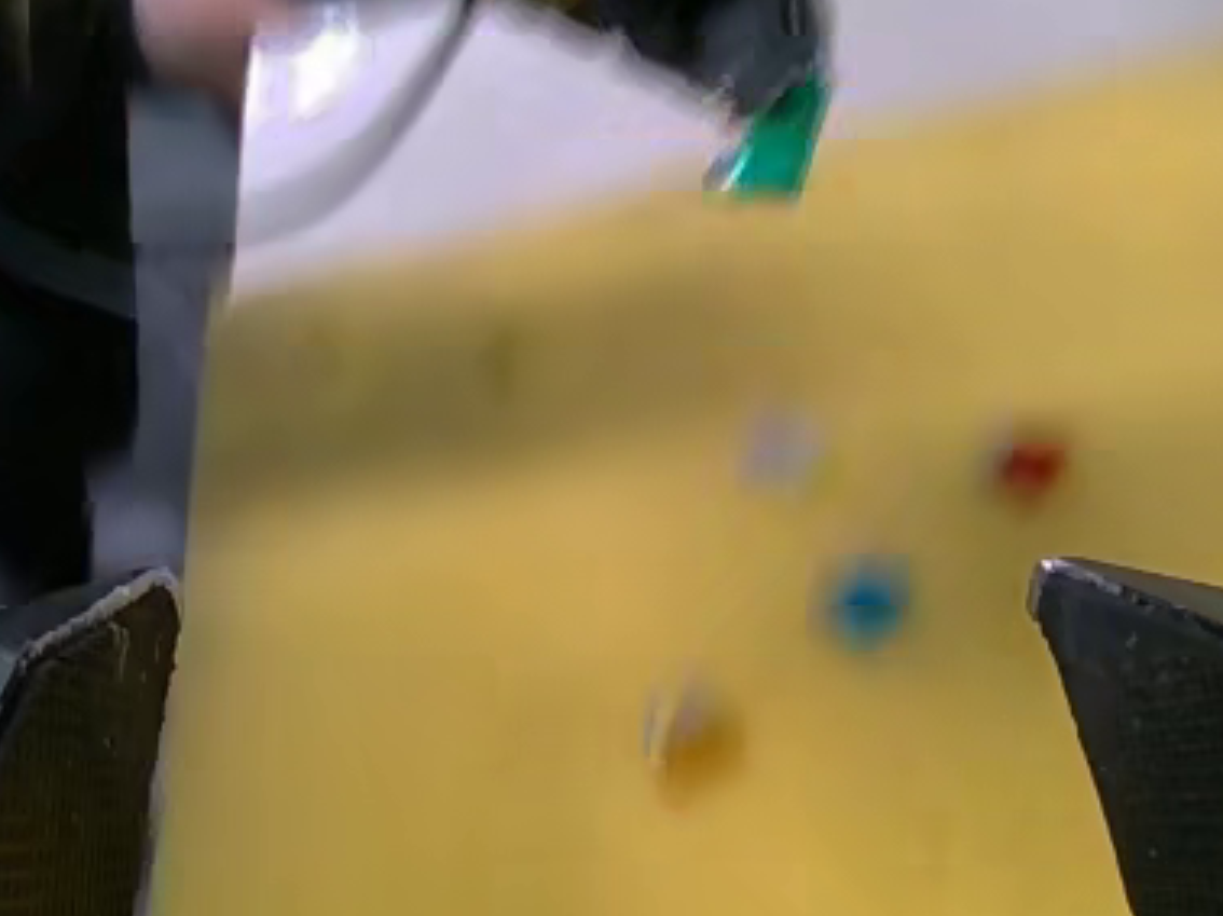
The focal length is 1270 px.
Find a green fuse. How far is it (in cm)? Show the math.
Pixel: (771, 160)
Edge pixels: (743, 196), (826, 97)
Apparent span = √((826 - 743)² + (196 - 97)²) = 129 px
Real span ≈ 2.3 cm
Depth = focal length · real span / apparent span = 1270 · 2.3 / 129 = 22.6 cm
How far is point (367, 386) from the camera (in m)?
0.379
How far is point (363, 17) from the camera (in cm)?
56.2
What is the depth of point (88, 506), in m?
0.727
